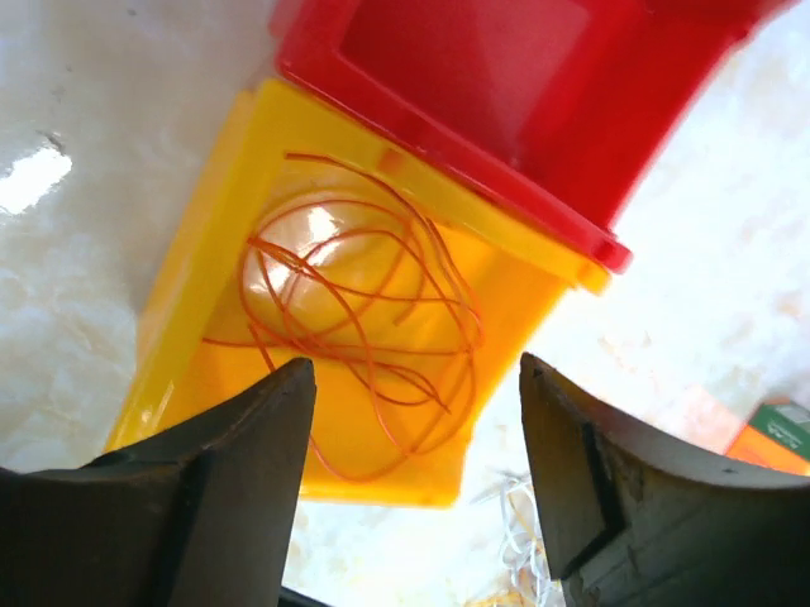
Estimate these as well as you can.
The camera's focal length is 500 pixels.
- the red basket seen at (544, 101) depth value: 22 centimetres
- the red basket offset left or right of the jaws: Right by 6 centimetres
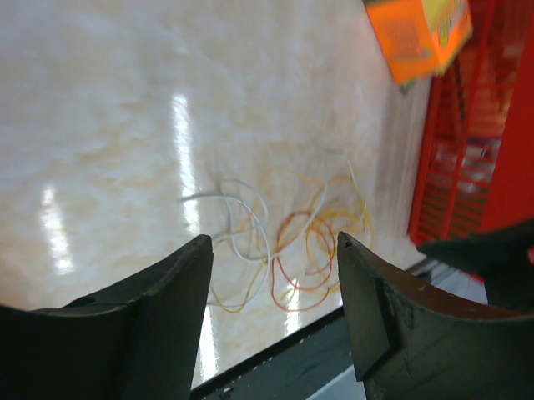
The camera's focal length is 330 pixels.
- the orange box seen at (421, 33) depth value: 33 centimetres
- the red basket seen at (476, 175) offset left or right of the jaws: Right by 27 centimetres
